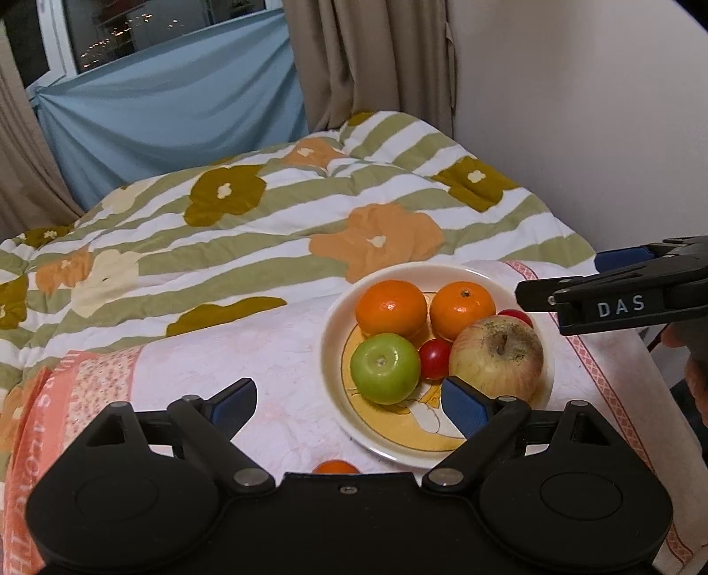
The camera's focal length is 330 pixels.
distance camera the spot at pixel x=266, y=44 -> 38.4 in
Say the depth of the spot at pixel x=513, y=183. -> 29.0 in
Need the farther of the spot at pixel x=389, y=376 and the spot at pixel x=315, y=139 from the camera. -> the spot at pixel x=315, y=139
How far is the spot at pixel x=113, y=239 located from the spot at pixel x=266, y=44? -> 37.3 in
Roughly how far is the spot at pixel x=115, y=221 from the spot at pixel x=389, y=376 in the actual scene? -> 43.6 in
Depth estimate for the spot at pixel x=608, y=303, please. -> 4.1 in
What is the depth value of the spot at pixel x=113, y=239? -> 31.2 in
Please report the distance between the lens and the spot at pixel x=115, y=221. -> 35.0 in
